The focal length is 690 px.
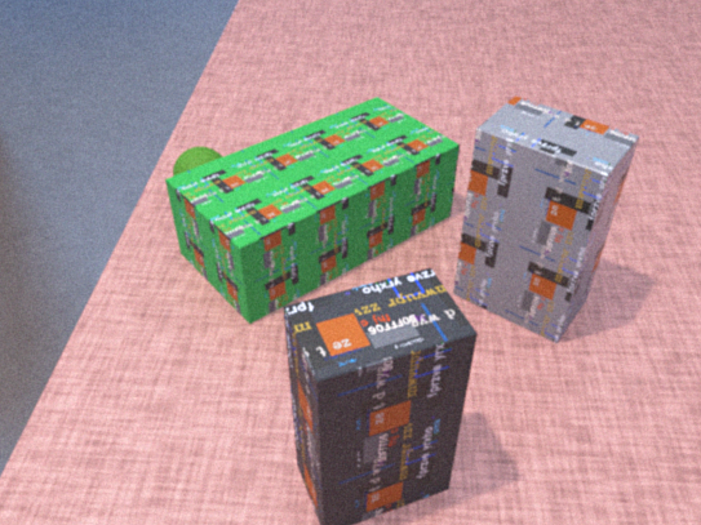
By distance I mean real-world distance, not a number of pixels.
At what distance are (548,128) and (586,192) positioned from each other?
6.1 centimetres

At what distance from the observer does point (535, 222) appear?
1.708 ft

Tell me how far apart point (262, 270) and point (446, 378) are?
0.744ft

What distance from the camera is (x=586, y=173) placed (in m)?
0.472

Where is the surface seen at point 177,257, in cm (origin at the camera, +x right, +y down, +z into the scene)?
(-16.3, -0.5, 65.7)

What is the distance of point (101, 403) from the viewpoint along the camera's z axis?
52.9 cm

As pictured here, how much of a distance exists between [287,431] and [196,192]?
0.216m

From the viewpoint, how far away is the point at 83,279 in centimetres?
199.3

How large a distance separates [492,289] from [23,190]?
2123 mm

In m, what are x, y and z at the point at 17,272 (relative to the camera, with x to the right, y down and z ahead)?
(-0.955, 0.030, 2.013)

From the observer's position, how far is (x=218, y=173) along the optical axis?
610mm

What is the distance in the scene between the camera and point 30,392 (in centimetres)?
168.9

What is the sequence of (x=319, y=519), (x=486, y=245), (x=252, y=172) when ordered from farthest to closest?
(x=252, y=172), (x=486, y=245), (x=319, y=519)

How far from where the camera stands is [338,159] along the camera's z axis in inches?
24.75

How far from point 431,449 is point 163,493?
188 mm

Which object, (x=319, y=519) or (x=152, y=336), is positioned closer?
(x=319, y=519)

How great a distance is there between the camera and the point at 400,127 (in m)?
0.672

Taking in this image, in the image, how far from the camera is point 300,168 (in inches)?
24.30

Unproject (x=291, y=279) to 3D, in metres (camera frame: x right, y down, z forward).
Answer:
(-0.051, 0.014, 0.594)

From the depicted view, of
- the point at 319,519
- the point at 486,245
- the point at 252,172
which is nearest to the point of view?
the point at 319,519

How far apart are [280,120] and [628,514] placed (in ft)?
1.924
